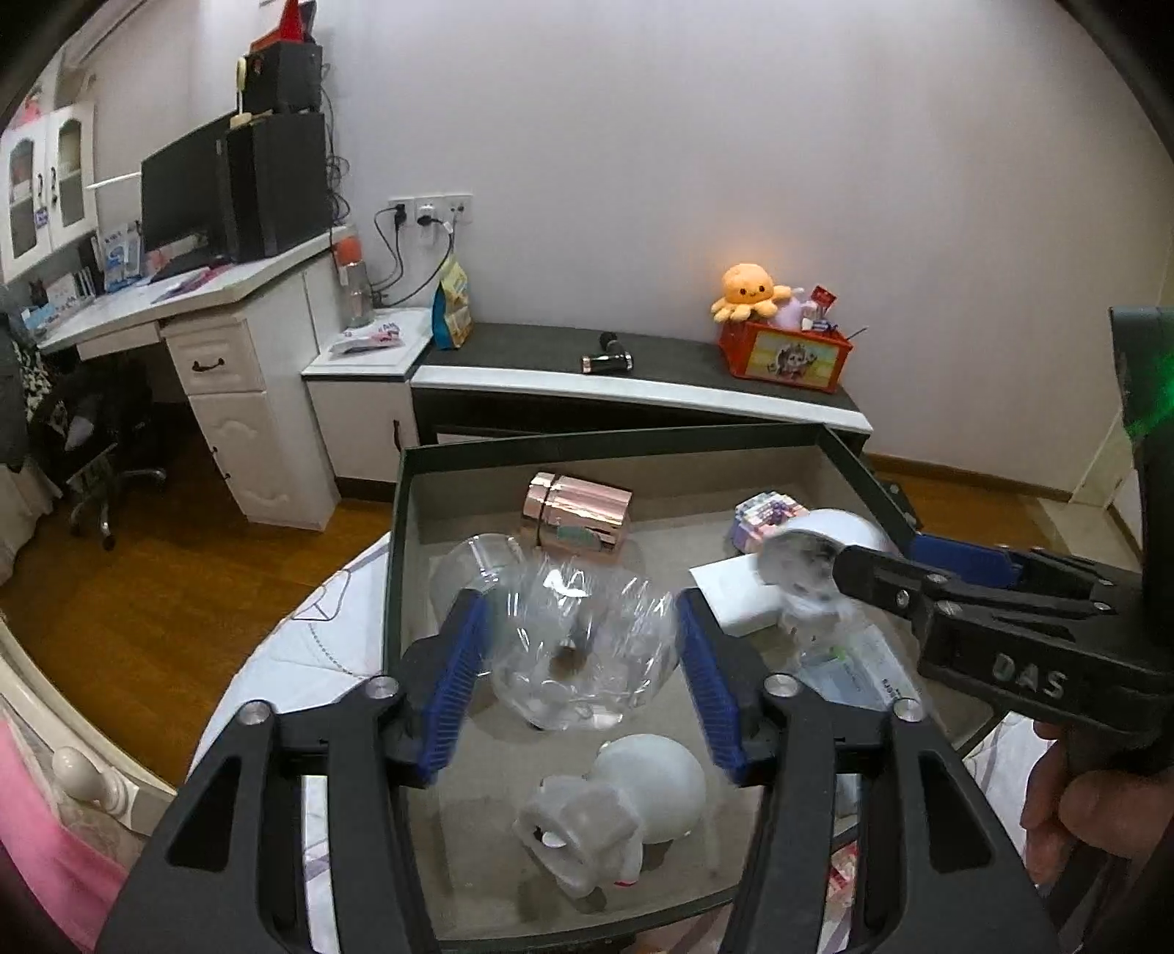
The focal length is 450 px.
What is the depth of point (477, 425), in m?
1.07
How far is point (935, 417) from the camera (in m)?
1.35
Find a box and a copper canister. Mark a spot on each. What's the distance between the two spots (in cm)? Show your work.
Box: pixel (800, 359), depth ≈ 105.4 cm
Copper canister: pixel (572, 514), depth ≈ 22.7 cm
Offset across the image ≈ 68.4 cm
Depth offset = 105.4 − 22.7 = 82.7 cm
Distance = √(offset across the image² + depth offset²) = √(68.4² + 82.7²) = 107.3 cm
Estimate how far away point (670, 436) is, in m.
0.26
